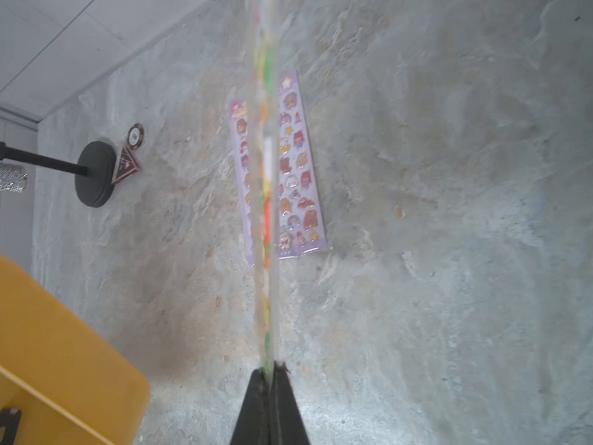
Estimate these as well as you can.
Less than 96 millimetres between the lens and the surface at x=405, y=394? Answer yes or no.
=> No
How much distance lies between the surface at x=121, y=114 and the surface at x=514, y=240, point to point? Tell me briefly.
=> 563 millimetres
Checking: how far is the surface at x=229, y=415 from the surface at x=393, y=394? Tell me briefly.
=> Roughly 186 millimetres.
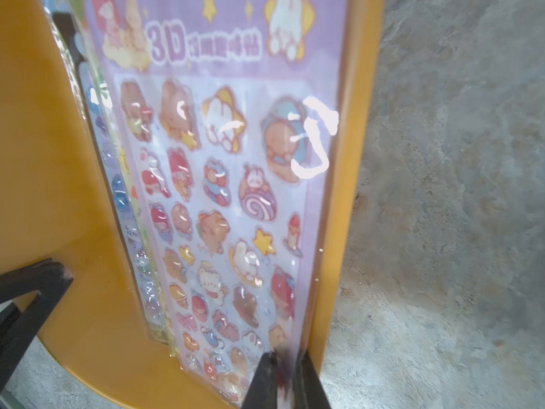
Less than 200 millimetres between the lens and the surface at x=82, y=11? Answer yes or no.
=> Yes
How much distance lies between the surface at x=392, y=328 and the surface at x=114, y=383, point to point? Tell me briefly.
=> 196 millimetres
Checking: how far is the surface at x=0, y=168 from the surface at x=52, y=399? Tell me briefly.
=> Roughly 281 millimetres.
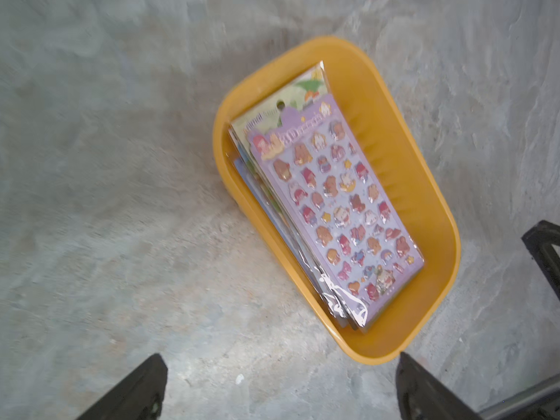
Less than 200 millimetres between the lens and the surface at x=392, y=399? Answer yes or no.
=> No
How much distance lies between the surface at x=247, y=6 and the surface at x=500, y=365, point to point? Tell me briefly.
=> 541 millimetres
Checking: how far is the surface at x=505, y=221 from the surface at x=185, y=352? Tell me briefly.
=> Roughly 456 millimetres.
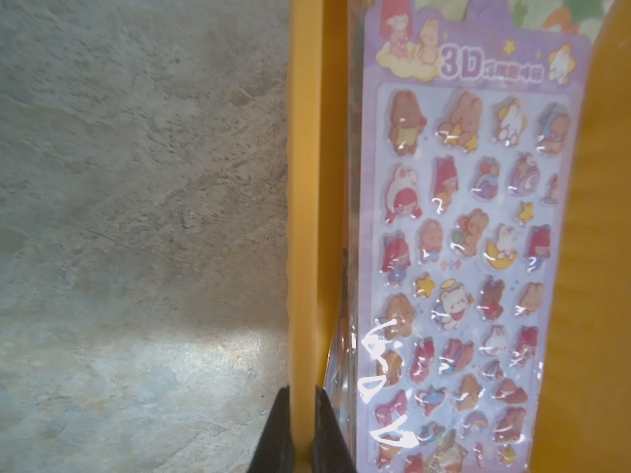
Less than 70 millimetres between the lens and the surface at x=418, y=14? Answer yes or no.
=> No
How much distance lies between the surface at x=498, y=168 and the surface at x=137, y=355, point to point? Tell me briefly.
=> 171 millimetres
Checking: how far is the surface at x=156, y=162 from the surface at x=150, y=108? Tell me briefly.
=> Roughly 19 millimetres.
